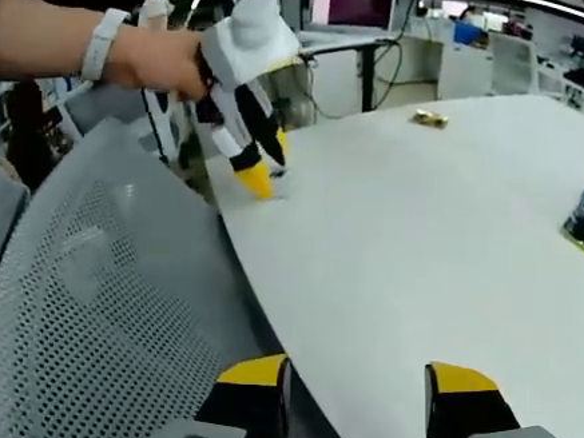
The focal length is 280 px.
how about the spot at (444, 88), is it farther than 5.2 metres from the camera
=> no
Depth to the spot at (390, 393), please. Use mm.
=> 140
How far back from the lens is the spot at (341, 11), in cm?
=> 61.5
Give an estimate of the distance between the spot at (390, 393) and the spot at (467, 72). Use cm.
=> 283.2
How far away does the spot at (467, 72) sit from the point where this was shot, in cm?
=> 201.0
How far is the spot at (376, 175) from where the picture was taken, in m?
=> 0.318
